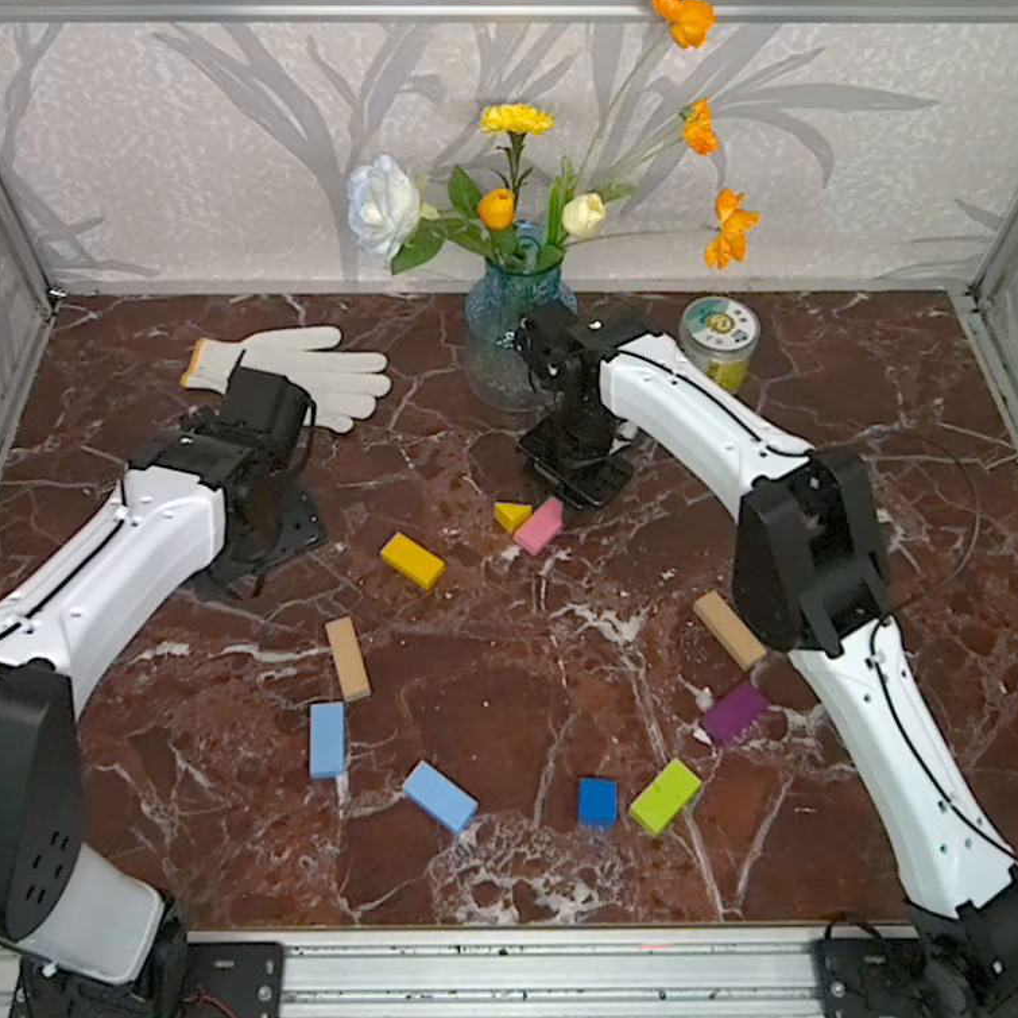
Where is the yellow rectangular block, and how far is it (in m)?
(415, 564), 0.987 m
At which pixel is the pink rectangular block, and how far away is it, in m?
(544, 526), 1.009 m
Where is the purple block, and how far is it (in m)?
(731, 716), 0.890 m
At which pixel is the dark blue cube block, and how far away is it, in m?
(599, 798), 0.849 m
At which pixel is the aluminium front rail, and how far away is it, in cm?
(356, 995), 76.3 cm
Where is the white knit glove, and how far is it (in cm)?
(344, 387), 115.1 cm
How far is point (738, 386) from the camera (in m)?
1.120
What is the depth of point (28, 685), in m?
0.449
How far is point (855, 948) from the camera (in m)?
0.767
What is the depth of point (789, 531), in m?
0.653
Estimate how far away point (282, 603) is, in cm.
96.3
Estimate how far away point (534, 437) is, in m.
0.963
